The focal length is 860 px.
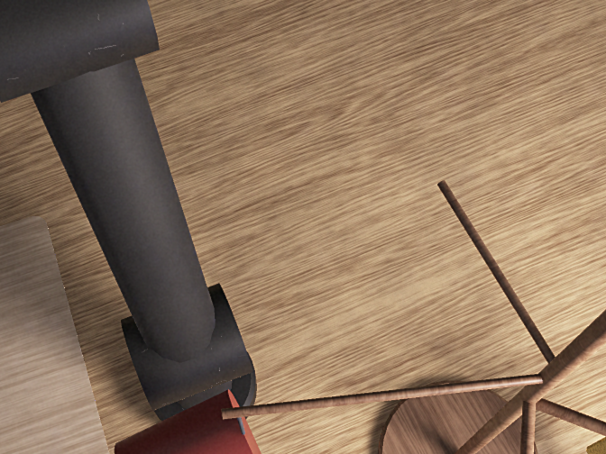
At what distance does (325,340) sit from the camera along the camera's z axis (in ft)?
2.55

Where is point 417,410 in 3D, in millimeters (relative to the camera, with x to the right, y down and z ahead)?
(99, 158, 740)

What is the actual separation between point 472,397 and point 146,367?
301 mm

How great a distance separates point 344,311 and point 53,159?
32.8 cm

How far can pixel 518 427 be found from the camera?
0.73m

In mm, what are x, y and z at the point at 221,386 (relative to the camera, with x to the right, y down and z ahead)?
(-65, 128, 680)

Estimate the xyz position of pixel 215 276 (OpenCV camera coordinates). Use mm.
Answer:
(-83, 46, 802)

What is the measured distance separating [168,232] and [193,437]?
0.12 m

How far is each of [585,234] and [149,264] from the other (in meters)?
0.48

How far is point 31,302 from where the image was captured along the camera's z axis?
0.79 m

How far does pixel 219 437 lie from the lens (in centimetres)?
49.5

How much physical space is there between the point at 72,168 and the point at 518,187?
51.5 cm

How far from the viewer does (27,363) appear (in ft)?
2.51

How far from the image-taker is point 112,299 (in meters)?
0.79

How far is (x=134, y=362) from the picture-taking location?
592 millimetres

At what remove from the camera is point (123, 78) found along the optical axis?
41.6 centimetres

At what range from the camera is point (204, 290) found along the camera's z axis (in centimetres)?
57.2
